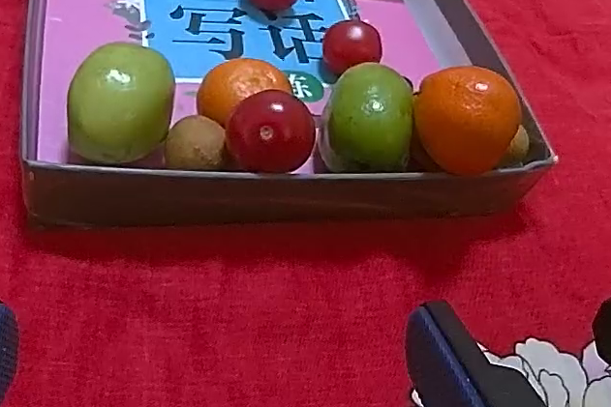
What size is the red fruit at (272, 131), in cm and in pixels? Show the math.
Real size ≈ 3.1 cm
Edges: (226, 131), (315, 131)
Size in pixels = 315 − 226 = 89 px
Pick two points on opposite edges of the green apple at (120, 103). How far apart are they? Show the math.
Real size ≈ 3.8 cm
Edges: (67, 103), (173, 103)
Size in pixels = 173 − 67 = 106 px
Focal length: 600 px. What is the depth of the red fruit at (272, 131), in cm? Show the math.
Distance from the camera = focal length × real size / size in pixels = 600 × 3.1 / 89 = 20.9 cm
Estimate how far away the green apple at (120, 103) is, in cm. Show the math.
Distance from the camera = focal length × real size / size in pixels = 600 × 3.8 / 106 = 21.5 cm
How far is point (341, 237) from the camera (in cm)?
23.3
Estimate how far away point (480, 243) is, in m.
0.246
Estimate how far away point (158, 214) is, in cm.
21.2
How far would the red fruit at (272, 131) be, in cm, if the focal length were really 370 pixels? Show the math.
Distance from the camera = focal length × real size / size in pixels = 370 × 3.1 / 89 = 12.9 cm
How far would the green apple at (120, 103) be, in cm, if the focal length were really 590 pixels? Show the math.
Distance from the camera = focal length × real size / size in pixels = 590 × 3.8 / 106 = 21.2 cm
